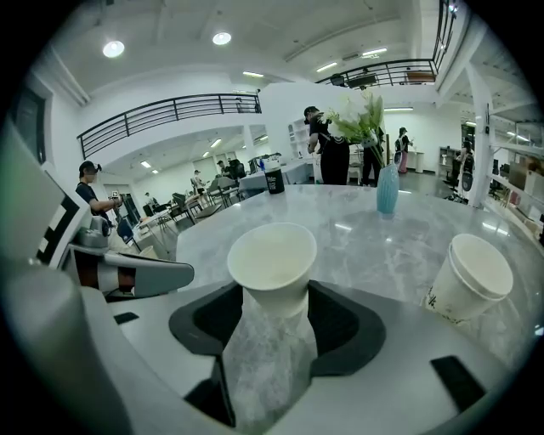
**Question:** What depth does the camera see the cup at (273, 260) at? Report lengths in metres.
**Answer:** Close to 0.107 metres.

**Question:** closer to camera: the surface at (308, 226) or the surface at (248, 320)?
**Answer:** It looks like the surface at (248, 320) is nearer.

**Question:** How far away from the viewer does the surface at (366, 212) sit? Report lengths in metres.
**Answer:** 0.302 metres, roughly.

